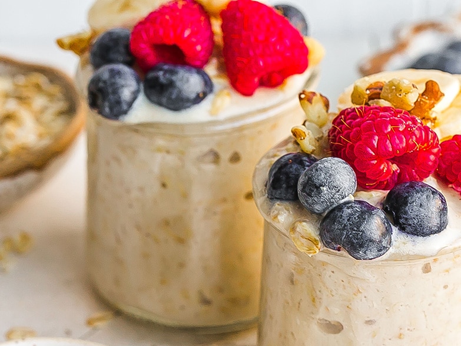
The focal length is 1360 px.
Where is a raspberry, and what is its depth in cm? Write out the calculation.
Position in the image: (384, 145)
Endpoints: (330, 130), (437, 161)
Apparent size = √((437 − 330)² + (161 − 130)²) = 111 px
Real size ≈ 2.8 cm
Depth = focal length × real size / apparent size = 1360 × 2.8 / 111 = 34.3 cm
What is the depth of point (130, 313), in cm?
42.8
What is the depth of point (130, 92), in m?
0.378
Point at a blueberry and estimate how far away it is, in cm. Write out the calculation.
Position in the image: (357, 230)
Endpoints: (321, 221), (391, 238)
Apparent size = √((391 − 321)² + (238 − 221)²) = 72 px
Real size ≈ 1.7 cm
Depth = focal length × real size / apparent size = 1360 × 1.7 / 72 = 32.1 cm
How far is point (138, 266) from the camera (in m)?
0.416
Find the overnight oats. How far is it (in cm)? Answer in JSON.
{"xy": [392, 268], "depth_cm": 34.2}
